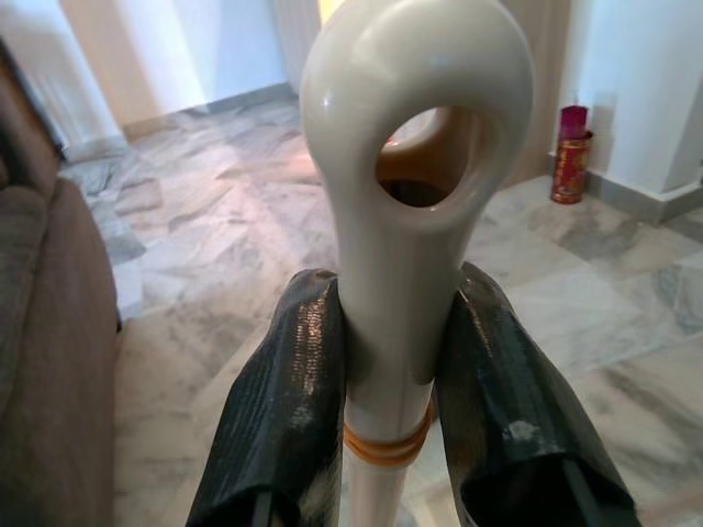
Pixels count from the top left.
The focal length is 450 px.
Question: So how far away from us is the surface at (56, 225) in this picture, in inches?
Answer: 36.4

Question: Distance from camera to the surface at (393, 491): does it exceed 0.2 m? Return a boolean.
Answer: False

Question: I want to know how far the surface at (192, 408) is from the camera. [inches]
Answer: 40.7

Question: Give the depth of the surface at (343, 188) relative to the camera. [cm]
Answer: 6.1

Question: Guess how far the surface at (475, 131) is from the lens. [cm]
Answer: 6.3

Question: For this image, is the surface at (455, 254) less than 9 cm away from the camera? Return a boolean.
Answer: True

